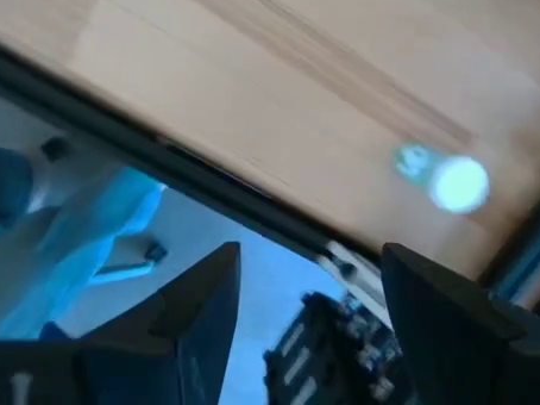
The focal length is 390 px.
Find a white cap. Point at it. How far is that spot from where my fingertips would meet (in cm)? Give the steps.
Where the fingertips would meet: at (319, 258), depth ≈ 10.9 cm
White cap: at (459, 185), depth ≈ 18.6 cm
Forward = object depth - fingertip depth = 18.6 - 10.9 = 7.7 cm
Right of the fingertips ≈ 7.5 cm
Down from the fingertips ≈ -2.2 cm
Straight-line distance = sqrt(forward^2 + right^2 + down^2) = sqrt(7.7^2 + 7.5^2 + (-2.2)^2) = 11.0 cm
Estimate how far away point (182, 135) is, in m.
0.233
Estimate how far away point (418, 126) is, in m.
0.240
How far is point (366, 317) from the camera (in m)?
0.385
